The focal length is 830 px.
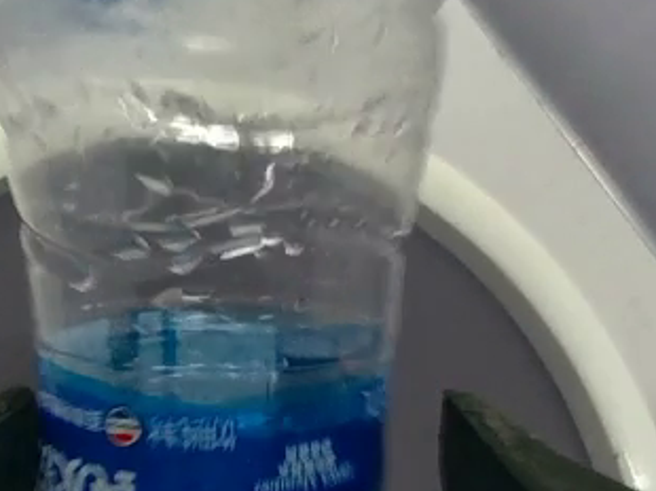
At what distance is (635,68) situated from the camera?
2.379 feet

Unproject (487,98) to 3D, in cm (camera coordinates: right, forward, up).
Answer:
(13.0, 70.8, 12.0)

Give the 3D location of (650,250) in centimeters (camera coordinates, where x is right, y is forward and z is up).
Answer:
(26.3, 70.1, -0.6)

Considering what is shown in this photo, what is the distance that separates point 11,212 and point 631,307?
0.550 metres

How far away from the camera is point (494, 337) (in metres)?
0.277

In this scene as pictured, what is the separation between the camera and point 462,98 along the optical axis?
2.283ft

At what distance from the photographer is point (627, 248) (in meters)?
0.691

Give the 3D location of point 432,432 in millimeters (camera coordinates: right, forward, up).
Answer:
(38, 303, -69)

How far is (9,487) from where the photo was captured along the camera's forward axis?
0.409 ft

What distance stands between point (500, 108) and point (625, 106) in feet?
0.395

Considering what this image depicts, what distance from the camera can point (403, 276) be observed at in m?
0.281

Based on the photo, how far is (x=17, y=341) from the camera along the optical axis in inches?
10.36

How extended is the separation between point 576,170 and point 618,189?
0.282 ft

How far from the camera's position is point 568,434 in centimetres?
26.3

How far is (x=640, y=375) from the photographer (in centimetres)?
63.2
